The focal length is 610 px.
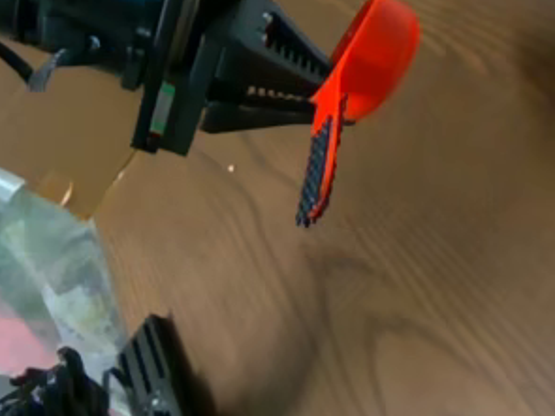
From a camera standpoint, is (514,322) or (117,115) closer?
(514,322)

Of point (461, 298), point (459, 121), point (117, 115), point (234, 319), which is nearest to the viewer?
point (461, 298)

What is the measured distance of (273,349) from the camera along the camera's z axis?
536 millimetres

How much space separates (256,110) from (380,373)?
0.773 ft

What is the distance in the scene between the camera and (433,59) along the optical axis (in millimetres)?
553

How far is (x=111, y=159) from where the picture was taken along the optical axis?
0.983 metres

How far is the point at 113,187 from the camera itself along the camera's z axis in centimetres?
98.2

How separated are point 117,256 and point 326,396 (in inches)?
18.16

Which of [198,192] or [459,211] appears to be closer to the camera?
[459,211]

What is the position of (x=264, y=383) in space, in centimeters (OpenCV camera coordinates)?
(-0.8, 14.6, 52.8)

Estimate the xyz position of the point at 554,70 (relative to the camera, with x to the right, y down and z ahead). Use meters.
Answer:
(0.213, -0.106, 0.438)

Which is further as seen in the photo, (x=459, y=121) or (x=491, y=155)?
(x=459, y=121)

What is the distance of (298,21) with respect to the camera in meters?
0.793

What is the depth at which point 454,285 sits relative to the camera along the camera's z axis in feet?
1.389

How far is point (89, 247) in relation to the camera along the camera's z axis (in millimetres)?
1041

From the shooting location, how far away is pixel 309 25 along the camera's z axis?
765 mm

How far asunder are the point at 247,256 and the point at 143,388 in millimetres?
155

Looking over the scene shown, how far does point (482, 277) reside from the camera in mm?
407

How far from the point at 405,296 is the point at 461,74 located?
204mm

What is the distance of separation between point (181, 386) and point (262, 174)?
0.231 meters

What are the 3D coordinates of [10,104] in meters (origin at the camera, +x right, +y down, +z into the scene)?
(-0.361, -0.144, 0.900)

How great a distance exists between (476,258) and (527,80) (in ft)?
0.501

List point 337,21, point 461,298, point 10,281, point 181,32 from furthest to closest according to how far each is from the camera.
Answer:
point 10,281
point 337,21
point 461,298
point 181,32
